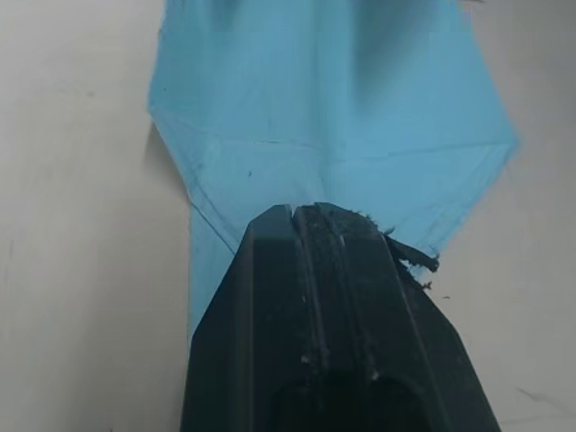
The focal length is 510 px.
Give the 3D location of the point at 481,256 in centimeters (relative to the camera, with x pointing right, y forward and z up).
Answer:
(3.9, 10.5, -0.8)

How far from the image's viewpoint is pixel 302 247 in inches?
2.79

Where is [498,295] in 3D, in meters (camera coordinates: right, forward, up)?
(0.041, 0.103, -0.015)

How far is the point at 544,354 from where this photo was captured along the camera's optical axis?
3.91 inches

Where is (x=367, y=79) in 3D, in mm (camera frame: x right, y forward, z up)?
(19, 117, 32)

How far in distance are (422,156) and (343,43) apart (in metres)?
0.03

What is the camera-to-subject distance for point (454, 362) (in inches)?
2.50

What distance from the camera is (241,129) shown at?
0.11m

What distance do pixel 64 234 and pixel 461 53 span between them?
102 mm

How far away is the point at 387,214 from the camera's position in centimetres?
10.5

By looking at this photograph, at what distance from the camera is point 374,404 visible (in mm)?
58

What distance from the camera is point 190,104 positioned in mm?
113

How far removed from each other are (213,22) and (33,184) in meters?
0.06

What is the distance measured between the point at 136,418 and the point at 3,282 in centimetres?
4.1

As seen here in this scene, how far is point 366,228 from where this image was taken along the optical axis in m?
0.08

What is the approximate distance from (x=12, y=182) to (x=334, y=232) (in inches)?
3.24

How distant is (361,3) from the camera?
4.96 inches
